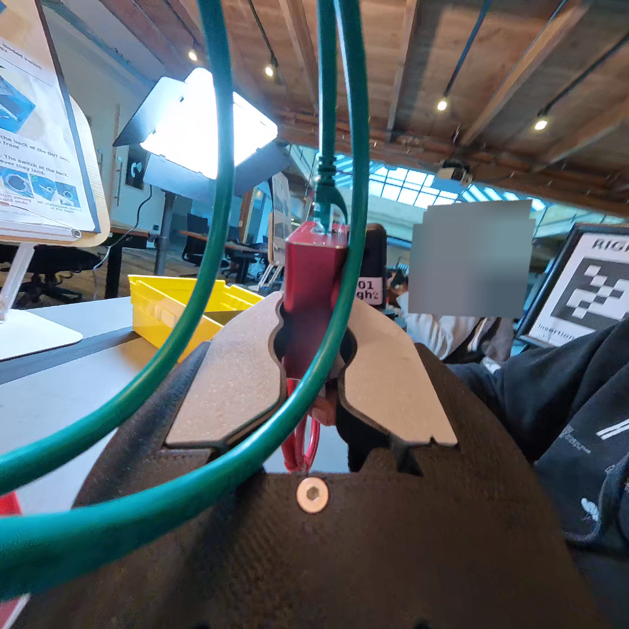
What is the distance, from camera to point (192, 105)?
1.751ft

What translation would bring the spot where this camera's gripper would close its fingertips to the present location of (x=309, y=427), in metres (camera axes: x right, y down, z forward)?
(-0.006, 0.159, 0.207)

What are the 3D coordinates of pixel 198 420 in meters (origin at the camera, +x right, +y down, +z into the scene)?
(-0.030, 0.027, 0.067)

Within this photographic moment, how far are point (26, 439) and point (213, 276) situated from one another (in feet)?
0.981

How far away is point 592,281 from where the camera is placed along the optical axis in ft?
1.926

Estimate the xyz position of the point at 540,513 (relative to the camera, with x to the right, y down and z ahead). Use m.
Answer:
(0.044, 0.039, 0.051)

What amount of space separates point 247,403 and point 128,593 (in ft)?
0.125

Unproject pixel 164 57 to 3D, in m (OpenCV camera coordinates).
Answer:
(-2.379, -4.093, 4.197)

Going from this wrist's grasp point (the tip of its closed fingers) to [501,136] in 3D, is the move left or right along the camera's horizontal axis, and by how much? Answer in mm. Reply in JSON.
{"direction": "right", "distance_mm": 2841}

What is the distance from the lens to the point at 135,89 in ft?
14.902

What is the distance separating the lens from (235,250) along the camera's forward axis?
3.381 metres

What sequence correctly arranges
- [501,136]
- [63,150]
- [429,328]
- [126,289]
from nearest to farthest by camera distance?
[63,150], [429,328], [126,289], [501,136]

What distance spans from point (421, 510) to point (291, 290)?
3.14 inches

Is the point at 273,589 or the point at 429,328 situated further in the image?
the point at 429,328

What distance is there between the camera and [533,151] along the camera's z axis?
413.8cm

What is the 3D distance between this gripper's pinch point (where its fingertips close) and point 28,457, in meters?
0.115

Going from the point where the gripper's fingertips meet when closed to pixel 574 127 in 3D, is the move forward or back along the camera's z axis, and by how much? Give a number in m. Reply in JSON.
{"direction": "forward", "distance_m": 3.327}

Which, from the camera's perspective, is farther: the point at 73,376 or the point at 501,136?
the point at 501,136

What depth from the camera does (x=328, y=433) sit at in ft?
1.172

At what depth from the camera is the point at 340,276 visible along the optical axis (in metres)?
0.104

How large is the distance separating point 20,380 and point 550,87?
4840 millimetres

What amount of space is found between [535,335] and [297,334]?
789mm

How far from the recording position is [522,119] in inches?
141.09

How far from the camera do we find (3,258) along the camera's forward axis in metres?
1.652

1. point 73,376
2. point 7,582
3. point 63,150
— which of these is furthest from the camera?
point 63,150

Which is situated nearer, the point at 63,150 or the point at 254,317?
the point at 254,317
